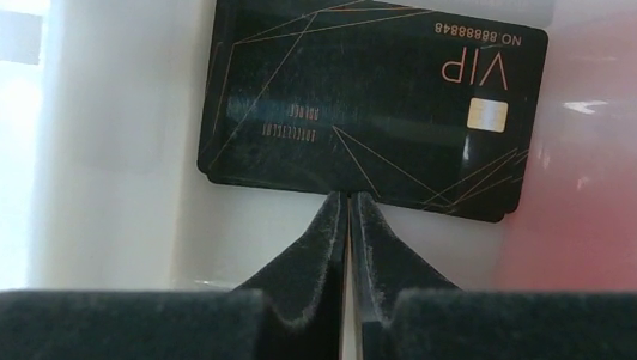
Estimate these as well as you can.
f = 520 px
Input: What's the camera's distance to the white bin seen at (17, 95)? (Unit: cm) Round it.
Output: 7 cm
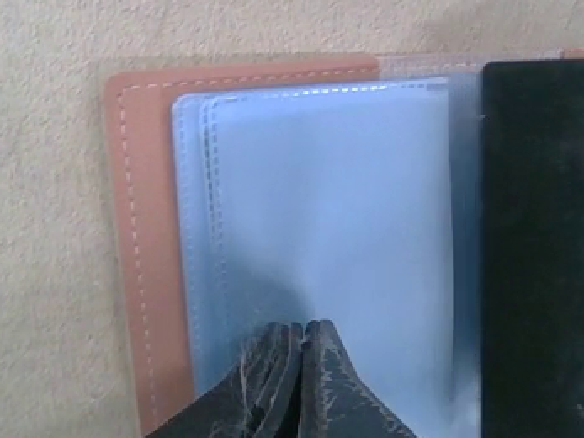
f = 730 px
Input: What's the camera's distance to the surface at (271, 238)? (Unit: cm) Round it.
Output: 15 cm
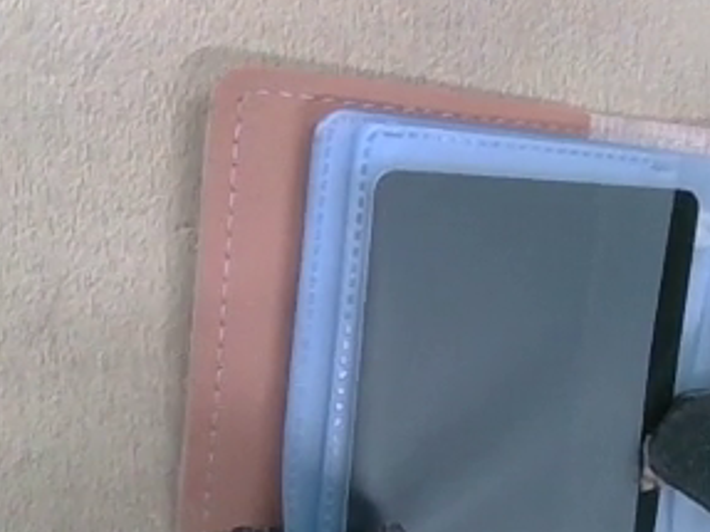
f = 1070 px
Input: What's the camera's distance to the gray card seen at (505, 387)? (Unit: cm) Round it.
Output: 16 cm
